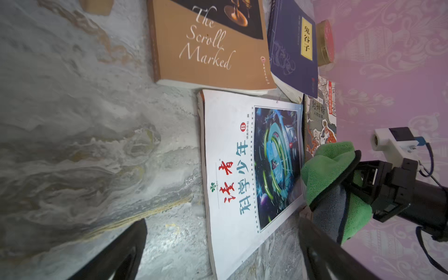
(1) With pixel x increasing to the right, is the image centre's x minus the illustrated picture book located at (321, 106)'s x-coordinate positive or negative?
Solution: negative
(2) To move the illustrated picture book off the picture by the shortest route, should it be slid left or right?
Solution: right
